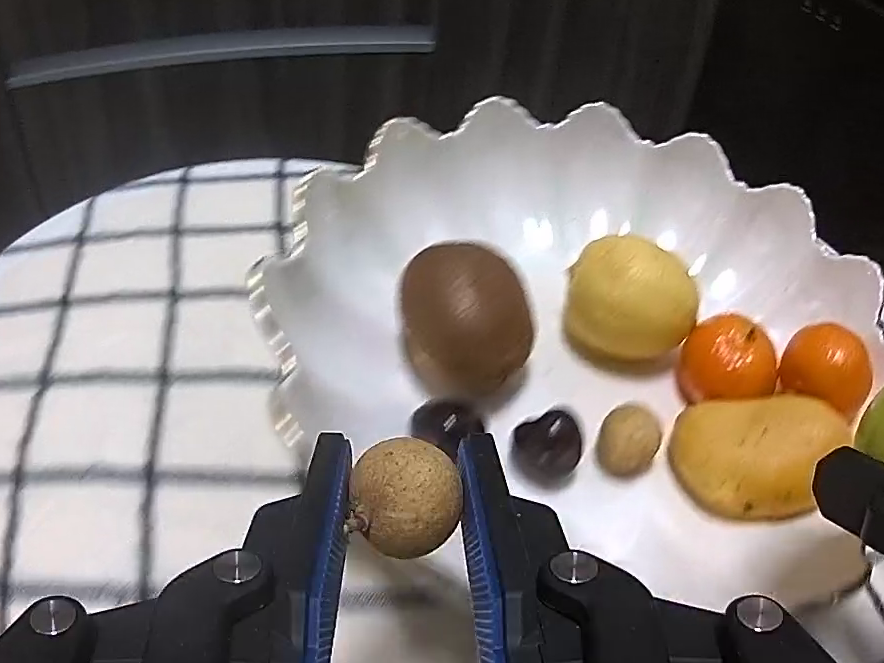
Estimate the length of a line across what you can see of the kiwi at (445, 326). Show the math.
True size ≈ 5.3 cm
Edge pixels: (400, 334), (531, 314)
Size in pixels = √((531 - 400)² + (334 - 314)²) = 133 px
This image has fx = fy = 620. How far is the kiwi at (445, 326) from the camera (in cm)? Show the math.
Distance from the camera = focal length · true size / size in pixels = 620 · 5.3 / 133 = 24.7 cm
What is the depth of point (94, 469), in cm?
22.4
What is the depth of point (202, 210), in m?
0.357
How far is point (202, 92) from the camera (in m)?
0.750
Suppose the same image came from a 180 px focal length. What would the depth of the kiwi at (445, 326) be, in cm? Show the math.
Distance from the camera = focal length · true size / size in pixels = 180 · 5.3 / 133 = 7.2 cm
